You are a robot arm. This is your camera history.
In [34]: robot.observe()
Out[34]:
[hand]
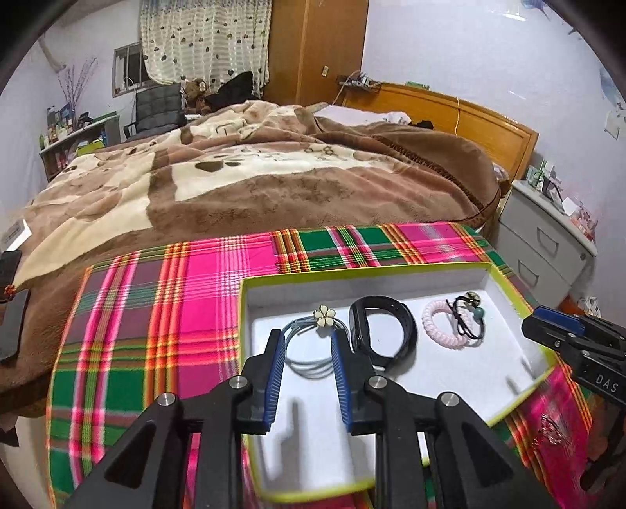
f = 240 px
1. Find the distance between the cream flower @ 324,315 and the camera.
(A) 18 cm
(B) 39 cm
A
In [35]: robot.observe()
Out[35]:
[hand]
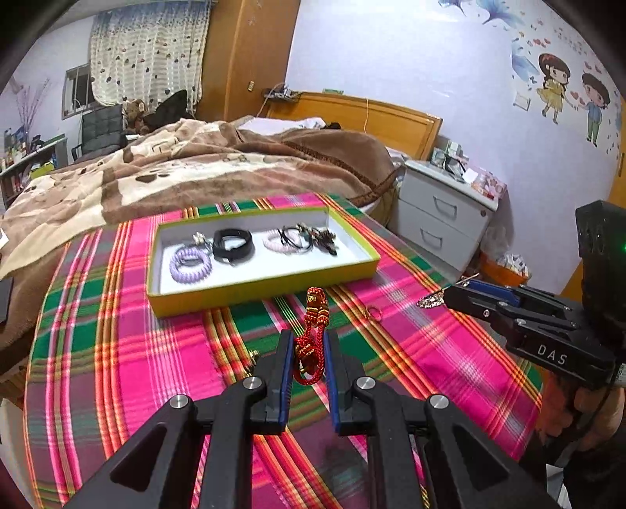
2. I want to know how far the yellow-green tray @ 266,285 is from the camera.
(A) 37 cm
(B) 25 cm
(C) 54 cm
B
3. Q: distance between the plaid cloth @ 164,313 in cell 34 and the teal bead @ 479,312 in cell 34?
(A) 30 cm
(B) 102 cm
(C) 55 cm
A
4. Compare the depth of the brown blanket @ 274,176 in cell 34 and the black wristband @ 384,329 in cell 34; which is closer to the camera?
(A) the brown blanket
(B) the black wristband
B
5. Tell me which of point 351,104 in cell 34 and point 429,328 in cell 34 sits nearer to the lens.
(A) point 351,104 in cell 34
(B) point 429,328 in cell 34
B
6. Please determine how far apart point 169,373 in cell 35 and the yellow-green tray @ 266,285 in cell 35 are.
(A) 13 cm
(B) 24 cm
A
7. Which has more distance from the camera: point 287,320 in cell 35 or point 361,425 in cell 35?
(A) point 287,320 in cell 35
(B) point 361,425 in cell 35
A
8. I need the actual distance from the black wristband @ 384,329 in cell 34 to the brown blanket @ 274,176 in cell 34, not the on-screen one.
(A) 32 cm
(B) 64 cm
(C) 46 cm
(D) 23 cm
C
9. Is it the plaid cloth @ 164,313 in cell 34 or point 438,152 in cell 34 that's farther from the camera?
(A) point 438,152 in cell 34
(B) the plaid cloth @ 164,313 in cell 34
A
